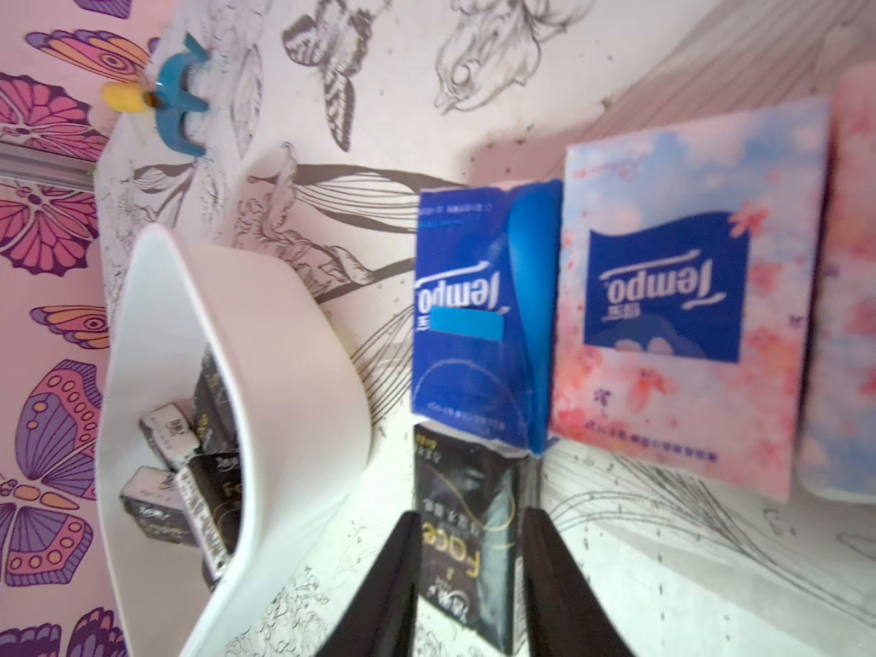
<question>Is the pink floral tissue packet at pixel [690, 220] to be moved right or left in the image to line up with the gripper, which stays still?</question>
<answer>Left</answer>
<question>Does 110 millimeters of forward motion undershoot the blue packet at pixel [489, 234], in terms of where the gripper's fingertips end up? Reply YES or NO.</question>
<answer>NO</answer>
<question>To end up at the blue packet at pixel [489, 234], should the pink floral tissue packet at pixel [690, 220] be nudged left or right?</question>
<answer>Left</answer>
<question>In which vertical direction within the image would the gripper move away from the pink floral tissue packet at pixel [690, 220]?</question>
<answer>Down</answer>
